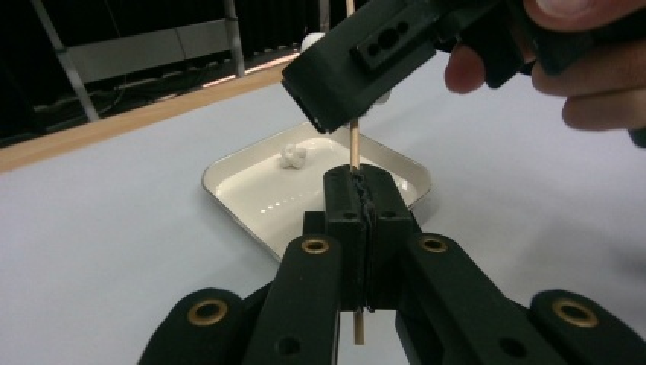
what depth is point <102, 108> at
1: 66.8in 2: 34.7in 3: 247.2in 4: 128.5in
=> 1: 66.8in
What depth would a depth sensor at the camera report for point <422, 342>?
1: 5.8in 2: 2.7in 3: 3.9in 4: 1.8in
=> 2: 2.7in
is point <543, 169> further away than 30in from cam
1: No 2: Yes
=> 1: No
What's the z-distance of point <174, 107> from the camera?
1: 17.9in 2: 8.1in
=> 1: 17.9in
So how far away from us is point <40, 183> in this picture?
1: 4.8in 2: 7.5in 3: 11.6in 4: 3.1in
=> 3: 11.6in
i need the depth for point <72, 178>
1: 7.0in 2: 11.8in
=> 2: 11.8in
